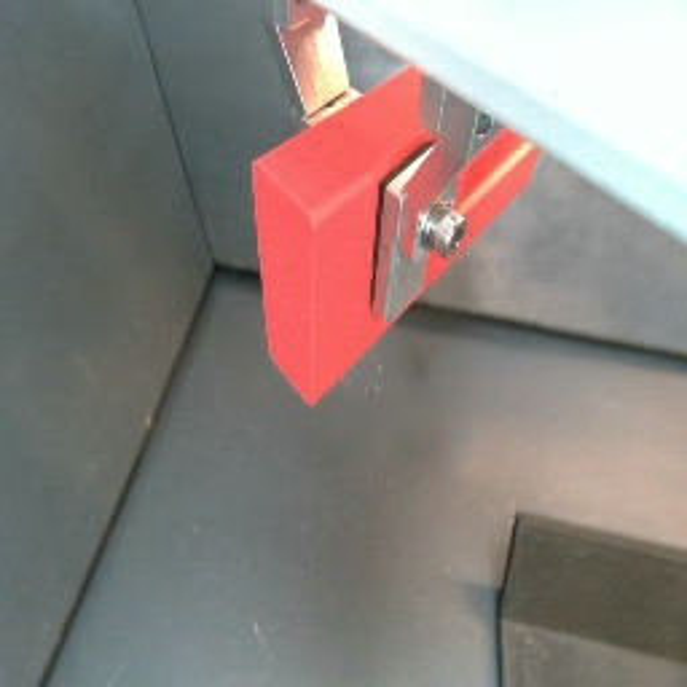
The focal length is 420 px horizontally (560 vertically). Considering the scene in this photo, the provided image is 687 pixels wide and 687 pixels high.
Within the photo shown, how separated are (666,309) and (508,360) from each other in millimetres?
108

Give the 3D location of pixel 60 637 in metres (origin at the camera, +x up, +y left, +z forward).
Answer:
(-0.104, 0.131, 0.198)

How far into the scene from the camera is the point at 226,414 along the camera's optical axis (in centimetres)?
26.4

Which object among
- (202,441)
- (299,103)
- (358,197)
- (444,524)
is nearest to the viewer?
(358,197)

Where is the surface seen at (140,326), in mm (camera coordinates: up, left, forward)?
(9, 121, 259)

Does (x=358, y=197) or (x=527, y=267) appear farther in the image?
(x=527, y=267)

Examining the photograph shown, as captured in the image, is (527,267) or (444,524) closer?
(444,524)

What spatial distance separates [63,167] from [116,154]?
3.6 centimetres

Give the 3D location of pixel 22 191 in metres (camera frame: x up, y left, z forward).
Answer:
(0.062, 0.167, 0.221)

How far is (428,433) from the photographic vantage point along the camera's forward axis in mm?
260

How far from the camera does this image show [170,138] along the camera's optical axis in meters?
0.30

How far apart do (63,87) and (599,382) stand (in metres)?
0.37

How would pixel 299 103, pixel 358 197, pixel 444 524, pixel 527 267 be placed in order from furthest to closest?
pixel 527 267, pixel 444 524, pixel 299 103, pixel 358 197

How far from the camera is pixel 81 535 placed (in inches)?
8.35

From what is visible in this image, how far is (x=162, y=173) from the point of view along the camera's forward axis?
0.29m

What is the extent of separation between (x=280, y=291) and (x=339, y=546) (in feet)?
0.43

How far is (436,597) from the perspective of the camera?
0.705ft

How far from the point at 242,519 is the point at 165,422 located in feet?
0.23

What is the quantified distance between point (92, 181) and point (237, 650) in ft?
0.71

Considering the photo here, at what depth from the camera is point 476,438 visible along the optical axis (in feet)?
0.85

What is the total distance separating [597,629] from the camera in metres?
0.20

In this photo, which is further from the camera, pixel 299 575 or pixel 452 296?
pixel 452 296

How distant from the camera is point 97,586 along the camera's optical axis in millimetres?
214
